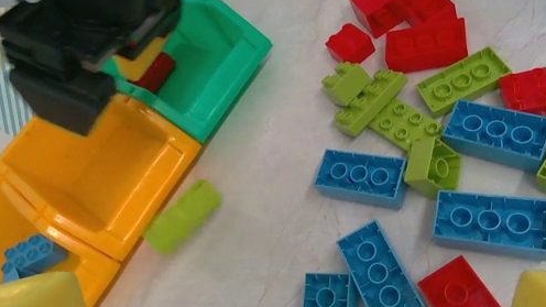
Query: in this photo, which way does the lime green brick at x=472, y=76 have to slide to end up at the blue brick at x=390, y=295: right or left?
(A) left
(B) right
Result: A
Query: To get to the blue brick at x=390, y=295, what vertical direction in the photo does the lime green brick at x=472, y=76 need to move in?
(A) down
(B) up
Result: A
